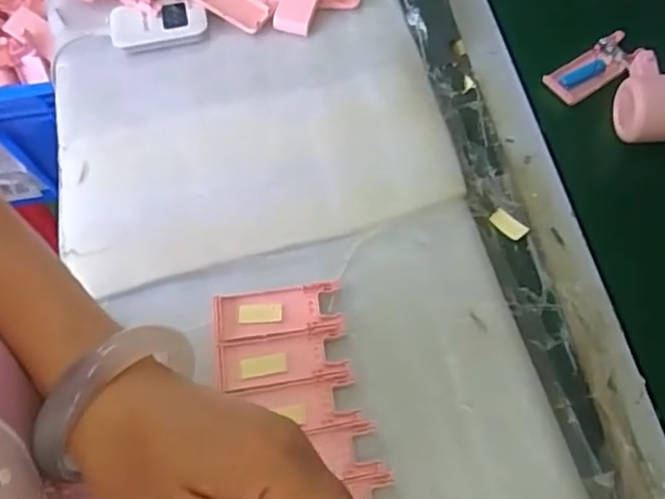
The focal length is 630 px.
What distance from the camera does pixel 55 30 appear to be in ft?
2.201

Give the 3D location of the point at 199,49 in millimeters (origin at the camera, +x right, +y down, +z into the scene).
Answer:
(-134, -202, 647)

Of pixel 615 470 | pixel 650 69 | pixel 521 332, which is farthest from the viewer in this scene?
pixel 650 69

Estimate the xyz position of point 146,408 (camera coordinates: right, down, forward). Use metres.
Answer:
(-0.067, 0.057, 0.228)

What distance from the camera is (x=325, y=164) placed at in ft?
1.903

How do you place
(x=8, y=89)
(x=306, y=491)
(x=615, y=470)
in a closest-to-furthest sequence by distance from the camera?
(x=306, y=491), (x=615, y=470), (x=8, y=89)

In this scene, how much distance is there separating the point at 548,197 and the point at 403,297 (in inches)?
6.30

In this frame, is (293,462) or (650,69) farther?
(650,69)

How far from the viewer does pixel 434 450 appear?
47.3cm

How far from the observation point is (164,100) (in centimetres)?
61.8

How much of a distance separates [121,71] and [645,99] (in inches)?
19.45

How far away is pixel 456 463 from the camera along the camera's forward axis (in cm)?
46.7

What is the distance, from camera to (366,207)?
1.815 feet

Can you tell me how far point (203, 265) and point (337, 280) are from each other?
117 millimetres

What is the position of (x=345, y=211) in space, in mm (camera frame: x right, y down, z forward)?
(11, -33, 555)

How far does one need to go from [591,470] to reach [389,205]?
0.261 metres

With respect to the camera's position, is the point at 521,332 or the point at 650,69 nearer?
the point at 521,332

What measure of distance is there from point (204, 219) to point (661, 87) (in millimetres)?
412

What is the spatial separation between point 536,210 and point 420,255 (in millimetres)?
112

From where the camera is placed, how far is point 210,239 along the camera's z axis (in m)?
0.553

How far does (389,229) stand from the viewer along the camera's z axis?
1.773 feet

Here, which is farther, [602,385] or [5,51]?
[5,51]

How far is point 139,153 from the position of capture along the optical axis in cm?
59.2
